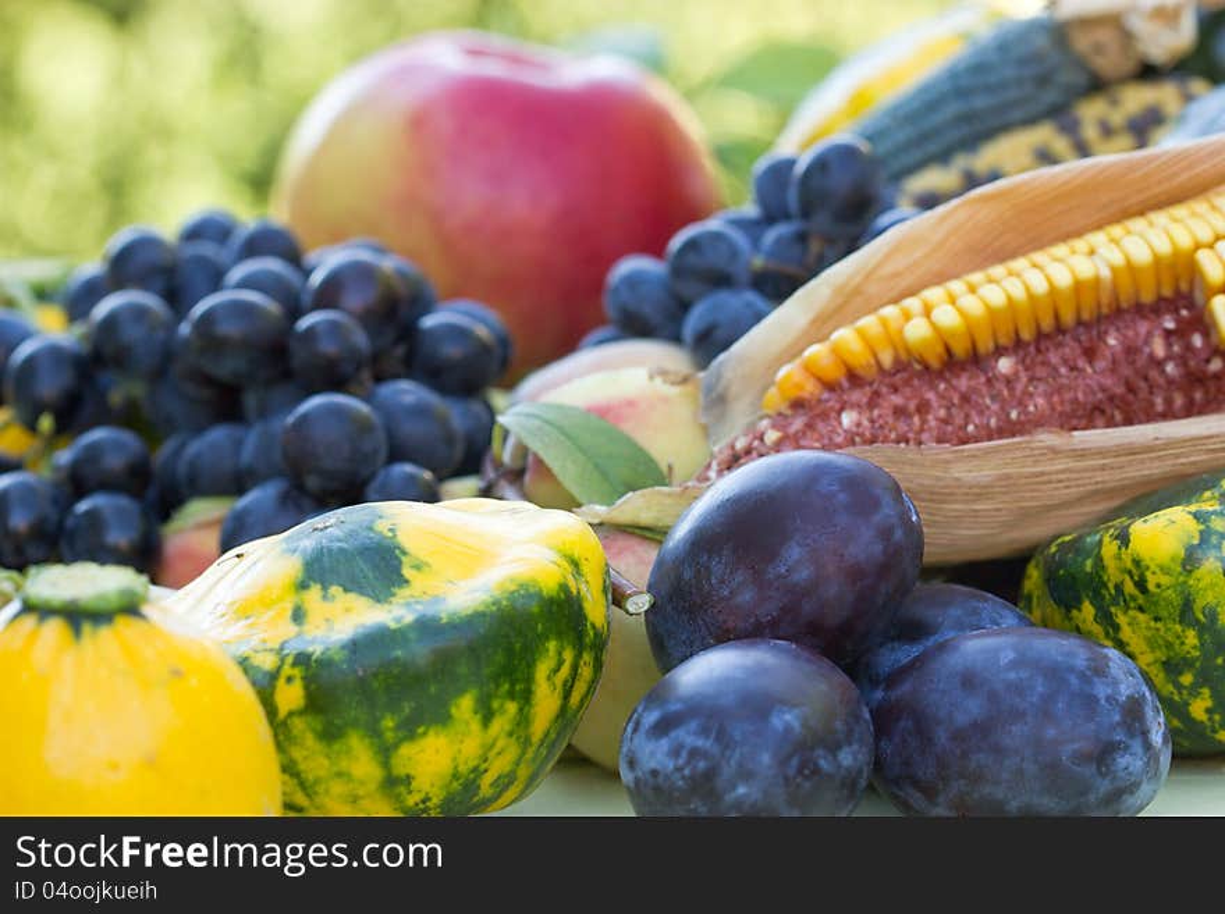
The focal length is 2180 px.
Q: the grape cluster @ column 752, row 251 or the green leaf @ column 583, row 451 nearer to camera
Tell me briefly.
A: the green leaf
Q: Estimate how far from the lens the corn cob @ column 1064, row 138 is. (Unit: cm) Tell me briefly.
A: The corn cob @ column 1064, row 138 sits about 53.5 cm away.
